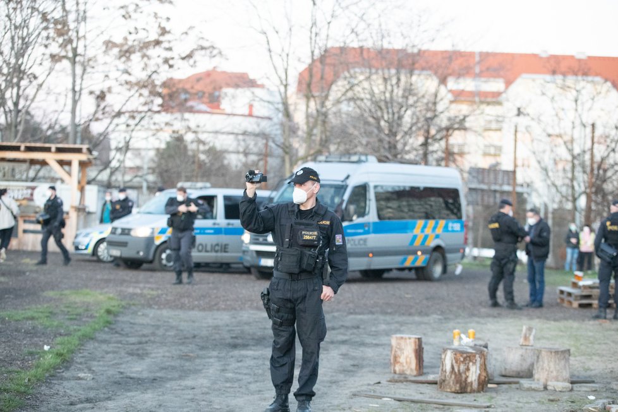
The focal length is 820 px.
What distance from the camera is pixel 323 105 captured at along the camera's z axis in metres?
30.5

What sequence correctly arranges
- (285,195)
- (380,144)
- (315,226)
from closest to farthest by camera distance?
1. (315,226)
2. (285,195)
3. (380,144)

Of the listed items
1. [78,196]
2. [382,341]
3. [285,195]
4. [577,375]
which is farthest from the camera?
[78,196]

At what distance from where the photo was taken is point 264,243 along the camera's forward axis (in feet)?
58.6

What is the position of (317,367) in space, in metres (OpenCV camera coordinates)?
(0.07, 1.27, 6.47)

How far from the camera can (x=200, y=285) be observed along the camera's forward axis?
55.4 feet

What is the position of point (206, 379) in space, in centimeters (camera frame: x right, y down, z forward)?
(-99, 168, 793)

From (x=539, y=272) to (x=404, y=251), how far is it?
4.97 meters

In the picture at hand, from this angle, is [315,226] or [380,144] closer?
[315,226]

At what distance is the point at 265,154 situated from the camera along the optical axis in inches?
1288

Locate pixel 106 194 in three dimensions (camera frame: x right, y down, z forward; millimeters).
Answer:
(-5763, -333, 23344)

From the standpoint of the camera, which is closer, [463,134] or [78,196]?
[78,196]

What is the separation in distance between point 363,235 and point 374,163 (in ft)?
6.33

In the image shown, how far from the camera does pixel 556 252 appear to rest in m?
34.1

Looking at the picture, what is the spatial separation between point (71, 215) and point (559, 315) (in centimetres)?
1549

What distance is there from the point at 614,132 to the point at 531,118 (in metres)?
4.05

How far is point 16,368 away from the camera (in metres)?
7.42

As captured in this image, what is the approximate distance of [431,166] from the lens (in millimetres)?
20922

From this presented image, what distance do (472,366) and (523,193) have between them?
39579 millimetres

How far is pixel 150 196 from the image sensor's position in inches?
1802

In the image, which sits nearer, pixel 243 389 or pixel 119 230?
pixel 243 389

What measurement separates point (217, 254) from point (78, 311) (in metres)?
8.35

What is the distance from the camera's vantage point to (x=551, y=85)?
39688mm
